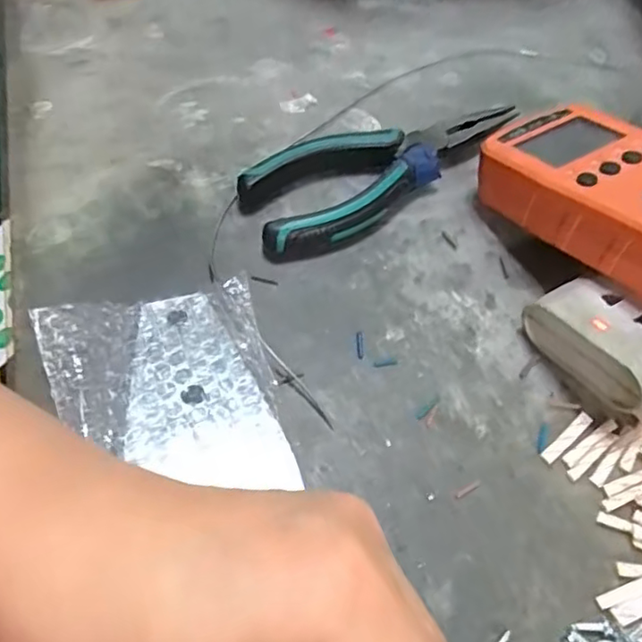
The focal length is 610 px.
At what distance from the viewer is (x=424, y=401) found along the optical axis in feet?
0.862

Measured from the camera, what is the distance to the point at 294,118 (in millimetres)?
342

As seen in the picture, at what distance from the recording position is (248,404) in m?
0.236

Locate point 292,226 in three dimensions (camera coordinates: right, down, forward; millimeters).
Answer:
(-13, -44, 286)

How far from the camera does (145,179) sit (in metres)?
0.314

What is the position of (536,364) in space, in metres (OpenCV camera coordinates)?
(0.097, 0.020, 0.276)

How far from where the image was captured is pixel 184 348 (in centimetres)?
24.9

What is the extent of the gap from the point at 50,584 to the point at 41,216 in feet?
0.704

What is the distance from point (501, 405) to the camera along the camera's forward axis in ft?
0.870

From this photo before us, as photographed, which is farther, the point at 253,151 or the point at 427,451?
the point at 253,151

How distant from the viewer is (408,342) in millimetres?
277

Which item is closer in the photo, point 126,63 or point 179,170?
point 179,170

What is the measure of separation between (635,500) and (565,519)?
3.0cm

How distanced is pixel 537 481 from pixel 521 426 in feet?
0.076

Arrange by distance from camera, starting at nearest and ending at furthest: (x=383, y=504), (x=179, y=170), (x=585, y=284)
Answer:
(x=383, y=504), (x=585, y=284), (x=179, y=170)

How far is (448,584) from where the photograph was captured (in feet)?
0.749

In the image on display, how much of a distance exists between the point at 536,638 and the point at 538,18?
365mm

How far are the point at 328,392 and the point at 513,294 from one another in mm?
104

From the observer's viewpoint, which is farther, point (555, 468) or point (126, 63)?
point (126, 63)

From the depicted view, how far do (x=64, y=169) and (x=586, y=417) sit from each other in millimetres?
277

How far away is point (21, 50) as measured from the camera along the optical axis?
35.8 cm

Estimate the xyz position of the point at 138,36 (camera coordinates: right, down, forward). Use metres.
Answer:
(-0.110, -0.171, 0.366)

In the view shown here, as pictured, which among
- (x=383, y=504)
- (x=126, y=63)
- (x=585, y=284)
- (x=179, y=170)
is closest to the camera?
(x=383, y=504)
